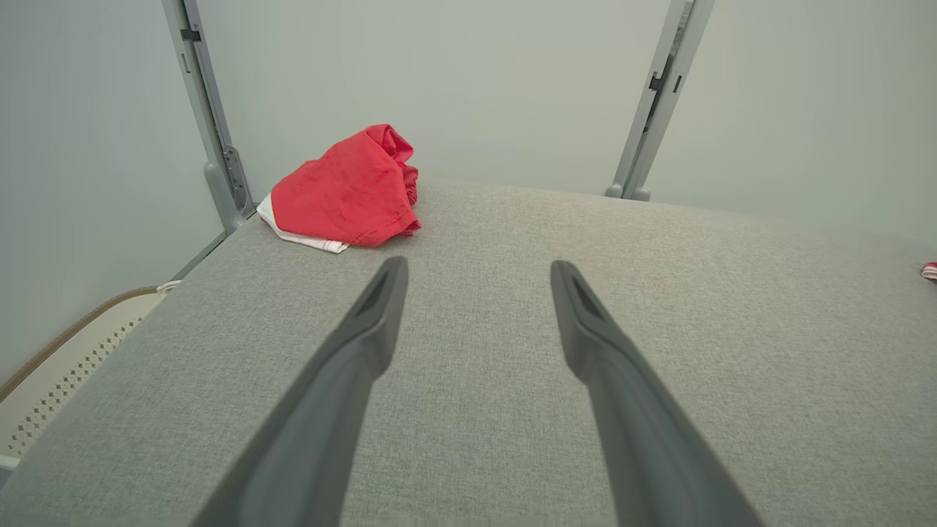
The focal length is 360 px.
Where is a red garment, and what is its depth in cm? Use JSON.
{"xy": [342, 200], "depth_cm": 37.9}
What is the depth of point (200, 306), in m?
0.305
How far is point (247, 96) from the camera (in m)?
0.825
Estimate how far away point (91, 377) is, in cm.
25.3
